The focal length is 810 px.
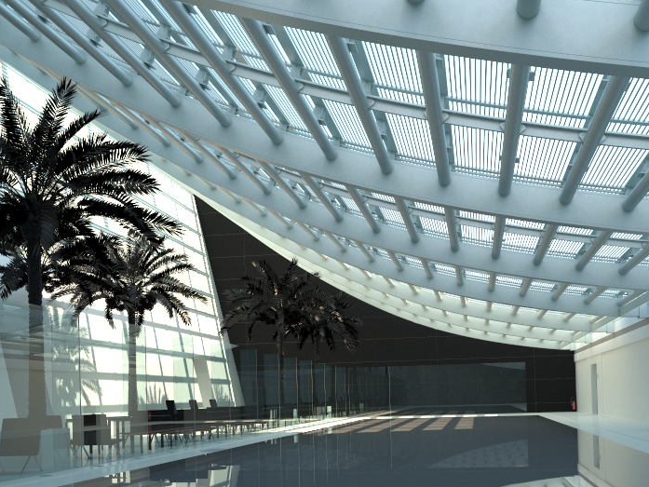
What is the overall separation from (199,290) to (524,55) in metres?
37.1

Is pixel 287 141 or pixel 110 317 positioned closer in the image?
pixel 287 141

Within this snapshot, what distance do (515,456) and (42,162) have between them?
30.4ft

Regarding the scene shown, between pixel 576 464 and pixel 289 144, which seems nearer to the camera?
pixel 576 464

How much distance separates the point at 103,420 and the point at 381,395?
28779 mm

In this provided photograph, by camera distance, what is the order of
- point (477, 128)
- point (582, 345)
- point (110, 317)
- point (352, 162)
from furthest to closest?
point (582, 345)
point (110, 317)
point (352, 162)
point (477, 128)

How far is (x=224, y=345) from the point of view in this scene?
2203cm

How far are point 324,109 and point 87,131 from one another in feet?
80.0

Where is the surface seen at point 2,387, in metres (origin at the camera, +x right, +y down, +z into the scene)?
(-4.64, 2.07, 11.65)

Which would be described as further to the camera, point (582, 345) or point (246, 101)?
point (582, 345)

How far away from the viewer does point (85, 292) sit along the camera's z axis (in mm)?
23321

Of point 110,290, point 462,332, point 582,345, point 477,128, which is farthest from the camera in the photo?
point 462,332

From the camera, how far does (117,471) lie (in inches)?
510

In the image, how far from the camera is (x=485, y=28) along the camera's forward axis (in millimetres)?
7233

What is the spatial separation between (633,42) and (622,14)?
0.25 metres

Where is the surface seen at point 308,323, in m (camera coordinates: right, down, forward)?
(-0.68, 3.40, 34.45)

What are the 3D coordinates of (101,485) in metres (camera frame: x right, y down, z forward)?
(-3.06, 3.30, 10.84)

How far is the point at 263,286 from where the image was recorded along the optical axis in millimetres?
33207

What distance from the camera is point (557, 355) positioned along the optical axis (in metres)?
42.1

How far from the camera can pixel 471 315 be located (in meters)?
30.8

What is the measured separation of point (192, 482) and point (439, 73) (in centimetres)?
618

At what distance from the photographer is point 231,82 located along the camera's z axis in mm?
11376

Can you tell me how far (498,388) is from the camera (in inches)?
1617
